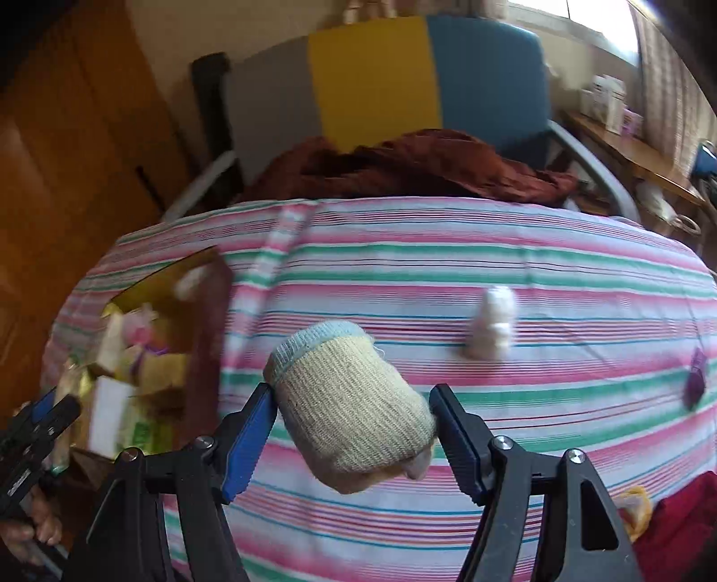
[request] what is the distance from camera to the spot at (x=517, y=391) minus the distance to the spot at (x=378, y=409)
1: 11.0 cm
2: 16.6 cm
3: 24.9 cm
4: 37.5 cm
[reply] 1
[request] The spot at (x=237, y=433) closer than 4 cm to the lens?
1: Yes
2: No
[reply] 2
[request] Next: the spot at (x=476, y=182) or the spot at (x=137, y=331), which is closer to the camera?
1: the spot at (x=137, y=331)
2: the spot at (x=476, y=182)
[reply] 1
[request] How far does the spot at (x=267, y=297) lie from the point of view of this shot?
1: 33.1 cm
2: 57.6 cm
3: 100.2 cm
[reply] 1
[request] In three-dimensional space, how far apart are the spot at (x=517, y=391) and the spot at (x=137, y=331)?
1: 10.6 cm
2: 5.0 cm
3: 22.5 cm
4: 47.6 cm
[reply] 4
